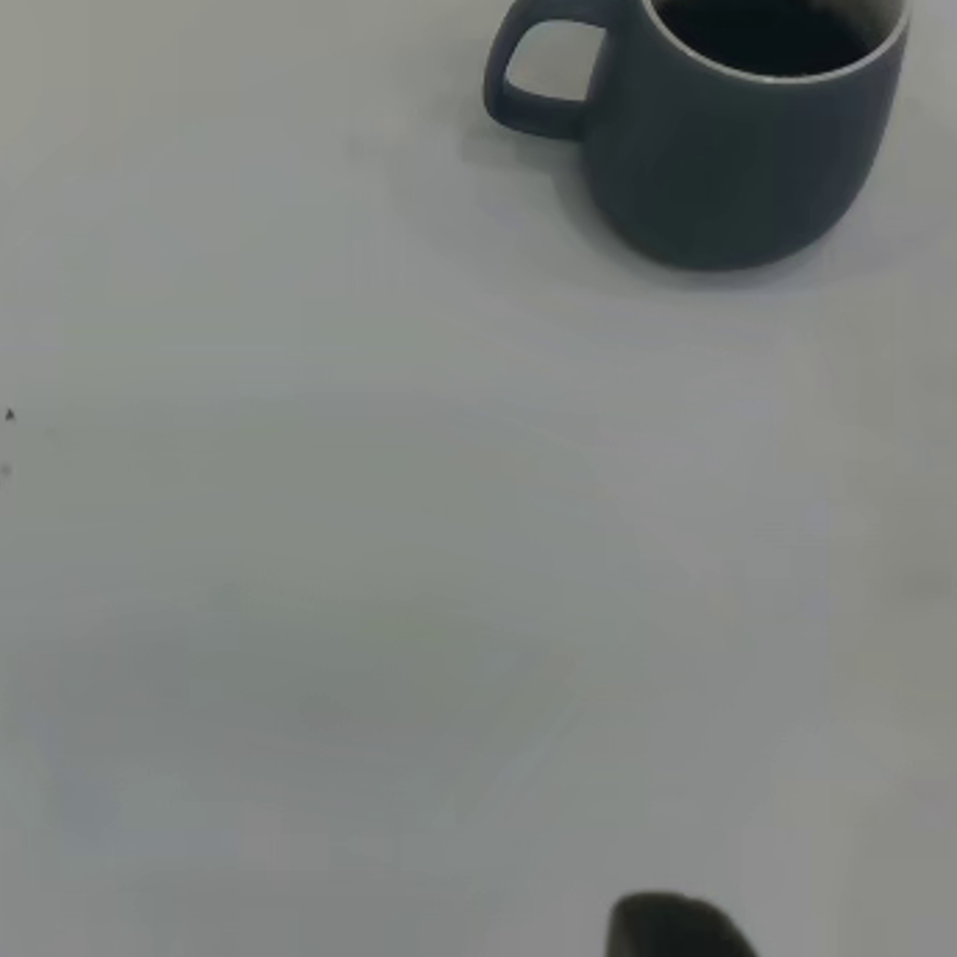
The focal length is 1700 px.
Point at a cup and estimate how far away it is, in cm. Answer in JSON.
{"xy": [730, 121], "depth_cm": 50.4}
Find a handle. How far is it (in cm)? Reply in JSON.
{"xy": [552, 1], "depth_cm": 54.7}
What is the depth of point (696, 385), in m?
0.543
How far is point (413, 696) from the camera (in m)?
0.501
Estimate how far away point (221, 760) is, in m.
0.493
